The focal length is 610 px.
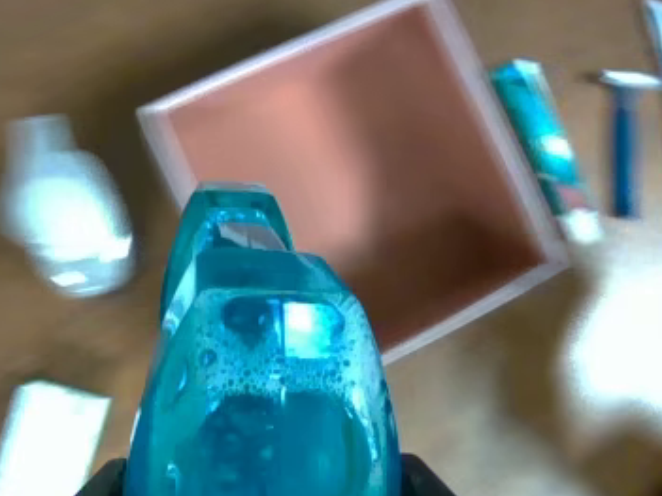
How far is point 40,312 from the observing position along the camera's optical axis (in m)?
0.405

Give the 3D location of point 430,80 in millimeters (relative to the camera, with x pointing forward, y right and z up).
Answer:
(427, 66, 113)

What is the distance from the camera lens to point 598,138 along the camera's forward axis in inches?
20.29

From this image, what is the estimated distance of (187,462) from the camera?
0.071 meters

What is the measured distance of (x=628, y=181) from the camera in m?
0.514

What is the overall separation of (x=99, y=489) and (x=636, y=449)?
0.525 m

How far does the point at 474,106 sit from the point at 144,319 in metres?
0.262

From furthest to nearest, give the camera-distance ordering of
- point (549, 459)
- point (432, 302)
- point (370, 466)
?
1. point (549, 459)
2. point (432, 302)
3. point (370, 466)

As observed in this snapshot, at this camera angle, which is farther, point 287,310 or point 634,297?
point 634,297

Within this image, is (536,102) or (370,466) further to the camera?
(536,102)

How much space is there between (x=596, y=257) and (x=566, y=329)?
6.3 centimetres

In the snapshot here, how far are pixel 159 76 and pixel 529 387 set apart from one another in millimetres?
364

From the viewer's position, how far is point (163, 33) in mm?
438

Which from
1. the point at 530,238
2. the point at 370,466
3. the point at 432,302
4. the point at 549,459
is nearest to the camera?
the point at 370,466

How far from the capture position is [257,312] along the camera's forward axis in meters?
0.077

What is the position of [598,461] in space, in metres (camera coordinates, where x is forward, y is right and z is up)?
(0.497, 0.209, -0.169)

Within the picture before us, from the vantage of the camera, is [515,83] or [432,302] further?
[515,83]

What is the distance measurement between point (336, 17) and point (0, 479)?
40.0cm

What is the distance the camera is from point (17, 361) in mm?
399

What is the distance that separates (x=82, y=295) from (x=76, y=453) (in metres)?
0.107

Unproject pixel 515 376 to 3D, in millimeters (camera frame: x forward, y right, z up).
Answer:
(485, 141, -100)

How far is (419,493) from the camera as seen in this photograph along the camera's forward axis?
0.257 feet

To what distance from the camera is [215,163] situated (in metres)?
0.438
